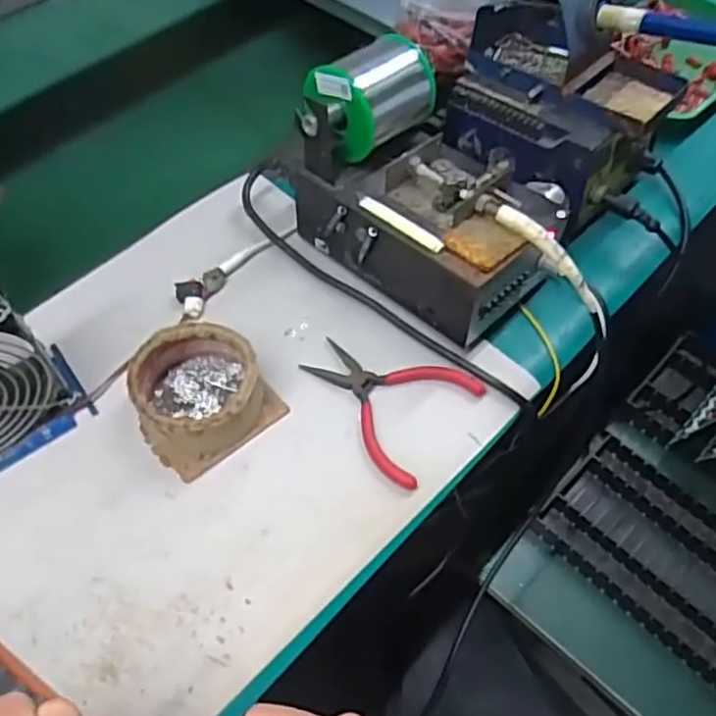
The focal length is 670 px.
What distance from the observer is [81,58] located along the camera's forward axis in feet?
2.448

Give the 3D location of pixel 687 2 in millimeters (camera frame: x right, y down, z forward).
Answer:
(351, -379, 710)

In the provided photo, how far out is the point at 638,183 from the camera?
1.956 feet

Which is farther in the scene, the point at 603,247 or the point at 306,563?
the point at 603,247

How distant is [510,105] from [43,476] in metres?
0.441

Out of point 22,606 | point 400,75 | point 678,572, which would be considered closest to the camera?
point 22,606

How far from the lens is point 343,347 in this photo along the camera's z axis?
1.634ft

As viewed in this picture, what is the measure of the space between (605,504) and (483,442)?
12.80 inches

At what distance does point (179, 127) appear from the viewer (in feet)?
2.254

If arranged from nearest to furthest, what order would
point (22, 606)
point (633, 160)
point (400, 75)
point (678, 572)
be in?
1. point (22, 606)
2. point (400, 75)
3. point (633, 160)
4. point (678, 572)

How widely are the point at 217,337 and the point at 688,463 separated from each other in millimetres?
544

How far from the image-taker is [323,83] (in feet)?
1.558

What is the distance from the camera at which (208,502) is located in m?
0.436

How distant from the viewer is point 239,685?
0.379 m

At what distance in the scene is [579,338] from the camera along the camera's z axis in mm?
503

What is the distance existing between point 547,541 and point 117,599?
1.462 ft

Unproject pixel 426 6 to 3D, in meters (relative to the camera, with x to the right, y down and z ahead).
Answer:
(0.058, -0.299, 0.567)

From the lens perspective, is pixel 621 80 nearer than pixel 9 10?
Yes

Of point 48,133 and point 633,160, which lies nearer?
point 633,160

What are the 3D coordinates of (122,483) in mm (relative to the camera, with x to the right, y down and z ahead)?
(-157, 83, 445)

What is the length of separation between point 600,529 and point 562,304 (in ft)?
0.984

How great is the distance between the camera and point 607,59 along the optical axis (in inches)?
20.68

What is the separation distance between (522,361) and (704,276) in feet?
2.013
